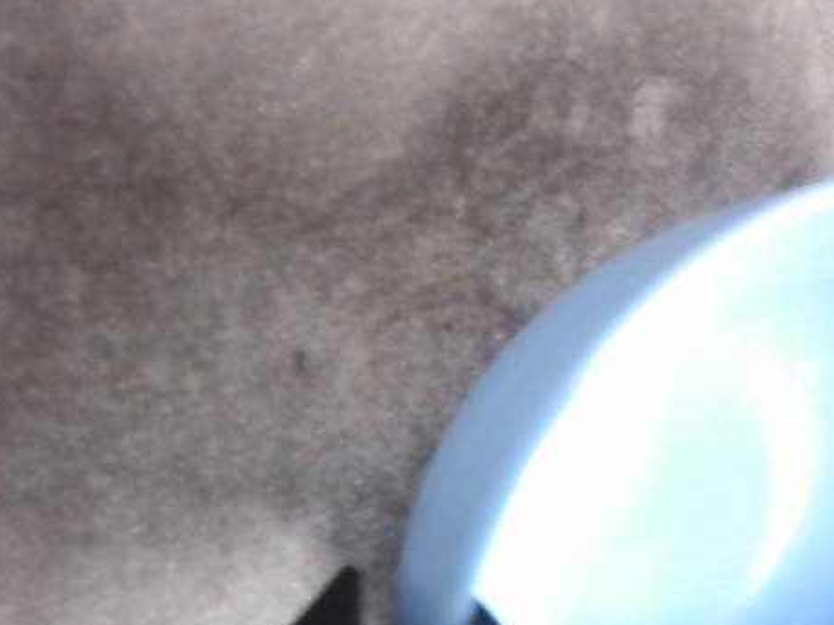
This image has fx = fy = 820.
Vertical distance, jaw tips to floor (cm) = 2.5
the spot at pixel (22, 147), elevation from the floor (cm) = 0.0
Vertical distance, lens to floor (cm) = 12.7
